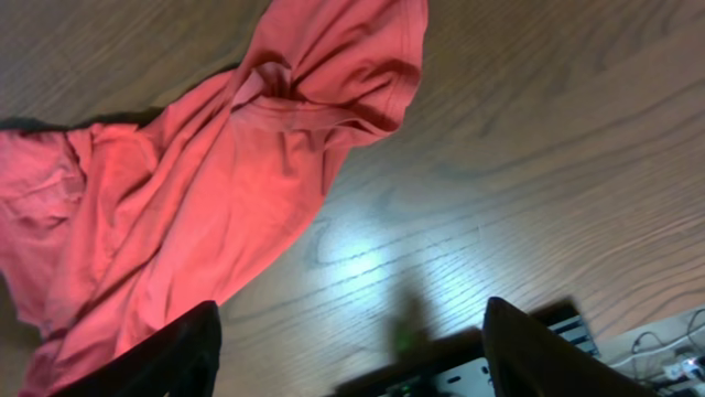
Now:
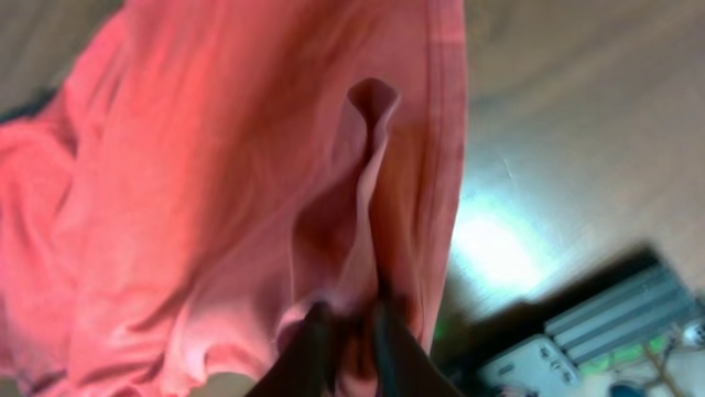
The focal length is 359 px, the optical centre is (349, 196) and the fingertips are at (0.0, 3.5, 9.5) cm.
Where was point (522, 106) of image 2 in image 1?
[493, 183]
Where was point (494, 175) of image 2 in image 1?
[466, 228]
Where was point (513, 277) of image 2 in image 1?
[471, 308]
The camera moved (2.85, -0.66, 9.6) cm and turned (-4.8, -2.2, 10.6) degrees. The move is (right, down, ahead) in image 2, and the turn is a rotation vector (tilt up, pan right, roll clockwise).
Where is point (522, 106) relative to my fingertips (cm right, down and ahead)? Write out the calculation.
In image 1: (493, 183)
Lens distortion: small
Without the rotation = (493, 183) rotated by (4.8, 2.2, -10.6) degrees = (503, 124)
Shift in x = 503 - 522 = -19 px
Pixels from centre = 503 - 349 = 154 px
Depth = (focal length * move right - pixels from centre * move ahead) / shift = (359 * 2.85 - 154 * 9.6) / (-19) = (1023.15 - 1478.4) / (-19) = -455.25 / (-19) = 24.0 cm
Right of the camera ≈ 11.7 cm
Down from the camera ≈ -6.1 cm
From the fingertips = (right, down, depth) - fingertips = (11.7, -6.1, 24.0) - (0.0, 3.5, 9.5) = (11.7, -9.6, 14.5) cm
Is that point where the fingertips would close? no
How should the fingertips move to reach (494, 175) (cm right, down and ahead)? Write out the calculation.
In image 1: (466, 228)
Lens distortion: small, but the shift is too small to rely on once the turn is undone
Depth ≈ 27.1 cm
Right of the camera = (x - centre x) * depth / focal length = (494 - 349) * 27.1 / 359 = 10.9 cm
Down from the camera = (y - centre y) * depth / focal length = (175 - 196) * 27.1 / 359 = -1.6 cm
From the fingertips = (right, down, depth) - fingertips = (10.9, -1.6, 27.1) - (0.0, 3.5, 9.5) = (10.9, -5.1, 17.6) cm
Is that point where the fingertips would close? no
